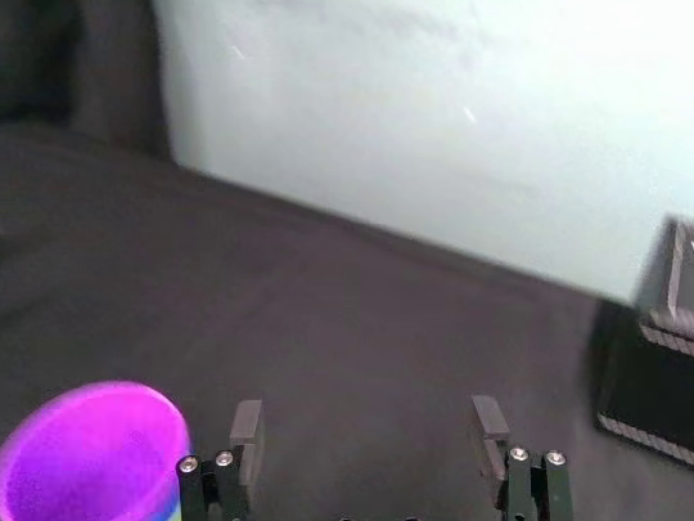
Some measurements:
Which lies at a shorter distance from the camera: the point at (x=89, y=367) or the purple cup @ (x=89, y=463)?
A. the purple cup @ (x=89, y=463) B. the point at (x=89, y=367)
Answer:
A
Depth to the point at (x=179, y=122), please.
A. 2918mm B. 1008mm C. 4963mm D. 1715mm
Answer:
B
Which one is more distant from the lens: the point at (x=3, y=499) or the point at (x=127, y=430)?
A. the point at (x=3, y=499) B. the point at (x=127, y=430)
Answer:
B
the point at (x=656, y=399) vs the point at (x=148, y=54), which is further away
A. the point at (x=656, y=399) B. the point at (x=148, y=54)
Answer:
B
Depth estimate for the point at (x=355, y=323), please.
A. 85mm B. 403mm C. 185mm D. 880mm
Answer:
B
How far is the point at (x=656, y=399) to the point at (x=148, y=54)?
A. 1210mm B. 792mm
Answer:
B
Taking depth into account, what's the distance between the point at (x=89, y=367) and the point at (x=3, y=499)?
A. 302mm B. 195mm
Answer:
B
